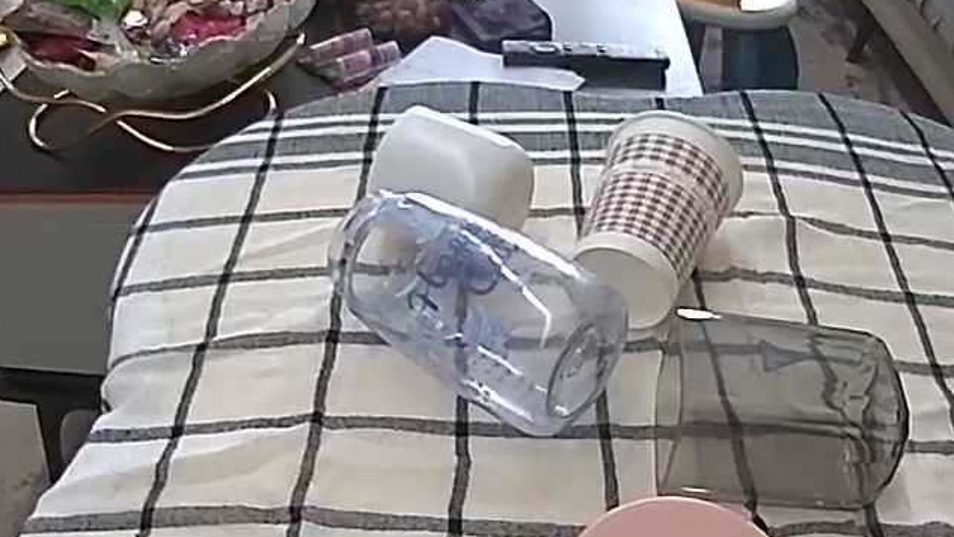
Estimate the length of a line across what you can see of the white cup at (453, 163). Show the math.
Actual size: about 7.8 cm
Opposite edges: (378, 144), (533, 185)
Size in the image = sqrt((533 - 378)^2 + (185 - 144)^2) = 160 px
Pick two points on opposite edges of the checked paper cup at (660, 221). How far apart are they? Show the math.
Actual size: about 6.0 cm
Opposite edges: (596, 184), (705, 248)
Size in the image = sqrt((705 - 596)^2 + (248 - 184)^2) = 126 px
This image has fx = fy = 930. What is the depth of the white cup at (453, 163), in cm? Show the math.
Depth = focal length * actual size / size in the image = 930 * 7.8 / 160 = 45.3 cm
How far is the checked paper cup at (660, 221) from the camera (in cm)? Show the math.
Depth = focal length * actual size / size in the image = 930 * 6.0 / 126 = 44.3 cm
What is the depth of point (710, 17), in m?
1.382
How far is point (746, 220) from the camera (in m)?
0.498
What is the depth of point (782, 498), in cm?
35.0
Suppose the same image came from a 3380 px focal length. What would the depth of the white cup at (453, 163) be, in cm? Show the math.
Depth = focal length * actual size / size in the image = 3380 * 7.8 / 160 = 164.8 cm
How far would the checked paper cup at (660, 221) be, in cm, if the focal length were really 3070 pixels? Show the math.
Depth = focal length * actual size / size in the image = 3070 * 6.0 / 126 = 146.2 cm
